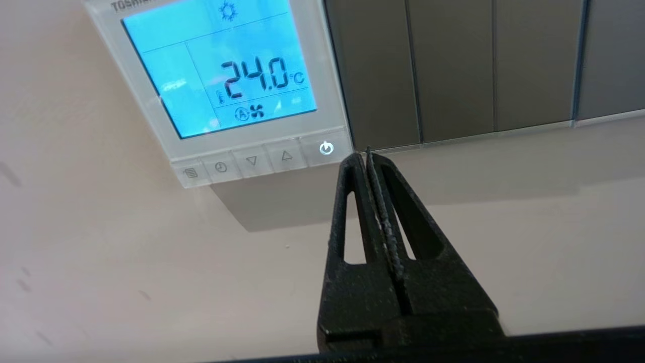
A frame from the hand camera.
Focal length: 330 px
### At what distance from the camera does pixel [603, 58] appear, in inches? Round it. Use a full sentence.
In this image, the depth of pixel [603, 58] is roughly 4 in.

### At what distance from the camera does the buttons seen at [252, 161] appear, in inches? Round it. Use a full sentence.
In this image, the depth of the buttons seen at [252, 161] is roughly 6 in.

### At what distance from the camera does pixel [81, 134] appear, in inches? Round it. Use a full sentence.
In this image, the depth of pixel [81, 134] is roughly 6 in.

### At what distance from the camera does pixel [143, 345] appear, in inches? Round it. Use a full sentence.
In this image, the depth of pixel [143, 345] is roughly 11 in.

